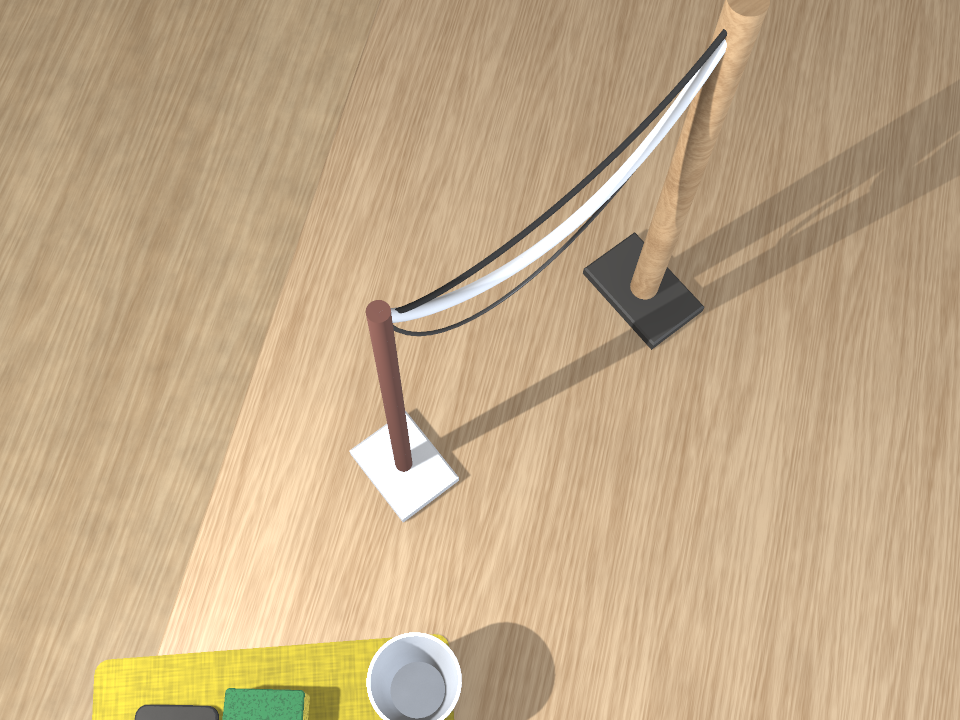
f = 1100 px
The cup located at (414, 678) sits 952 mm from the camera.
For the spot at pixel (588, 212) versus the spot at pixel (647, 388), the deeper object is the spot at pixel (647, 388).
From the camera's viewpoint, the farther of the spot at pixel (837, 165) and the spot at pixel (750, 13) is the spot at pixel (837, 165).
